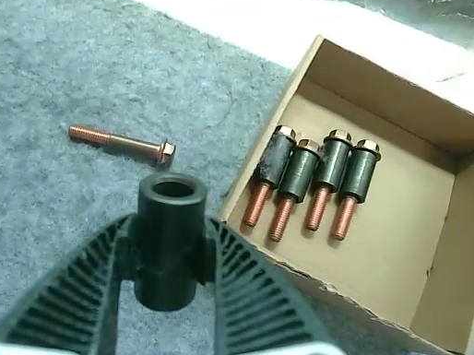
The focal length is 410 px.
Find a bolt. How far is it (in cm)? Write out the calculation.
Pixel: (122, 142)
Endpoints: (68, 130), (173, 156)
Span in pixels = √((173 - 68)² + (156 - 130)²) = 108 px
True span ≈ 7.6 cm
Distance = focal length · true span / span in pixels = 410 · 7.6 / 108 = 28.9 cm
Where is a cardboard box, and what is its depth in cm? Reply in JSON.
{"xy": [401, 93], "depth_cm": 29.3}
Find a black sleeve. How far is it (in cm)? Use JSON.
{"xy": [169, 236], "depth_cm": 11.0}
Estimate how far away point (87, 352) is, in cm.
7.5
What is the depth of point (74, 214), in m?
0.27
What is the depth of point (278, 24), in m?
0.35
